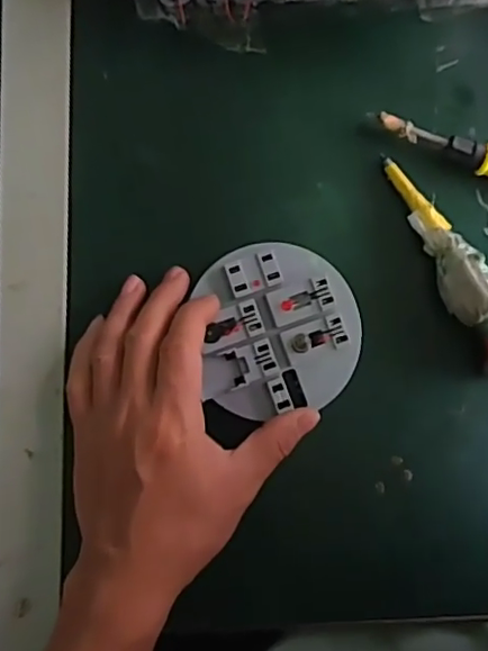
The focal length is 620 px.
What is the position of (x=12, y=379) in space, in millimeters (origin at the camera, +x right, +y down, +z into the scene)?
(-135, 32, 372)

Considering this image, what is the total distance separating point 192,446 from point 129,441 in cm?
3.3

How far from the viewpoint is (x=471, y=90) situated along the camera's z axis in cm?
39.8

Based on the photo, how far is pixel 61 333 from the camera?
374 mm

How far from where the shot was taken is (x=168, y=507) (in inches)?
12.53

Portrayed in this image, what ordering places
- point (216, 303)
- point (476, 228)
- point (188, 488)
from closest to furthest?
point (188, 488)
point (216, 303)
point (476, 228)

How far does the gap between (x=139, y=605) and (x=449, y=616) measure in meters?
0.209

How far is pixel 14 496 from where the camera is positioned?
1.207 feet

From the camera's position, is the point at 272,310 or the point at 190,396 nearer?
the point at 190,396

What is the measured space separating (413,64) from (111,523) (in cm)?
32.7

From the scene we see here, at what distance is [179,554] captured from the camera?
12.70 inches

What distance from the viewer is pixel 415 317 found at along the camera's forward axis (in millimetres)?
395

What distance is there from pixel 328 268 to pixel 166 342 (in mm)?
104

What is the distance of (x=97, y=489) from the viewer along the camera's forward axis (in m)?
0.340

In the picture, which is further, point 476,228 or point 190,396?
point 476,228

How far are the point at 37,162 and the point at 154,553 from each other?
0.765ft

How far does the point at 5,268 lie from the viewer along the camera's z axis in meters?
0.374

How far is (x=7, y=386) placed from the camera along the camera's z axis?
0.372 m

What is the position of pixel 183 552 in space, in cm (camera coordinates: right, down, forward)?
(-3.1, 11.8, 32.4)

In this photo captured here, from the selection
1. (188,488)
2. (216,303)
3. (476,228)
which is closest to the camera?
(188,488)

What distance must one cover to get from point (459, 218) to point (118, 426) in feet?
0.799

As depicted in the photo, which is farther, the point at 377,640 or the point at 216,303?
the point at 377,640

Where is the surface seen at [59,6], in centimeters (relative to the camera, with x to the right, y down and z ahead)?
(-11.1, -19.1, 38.1)
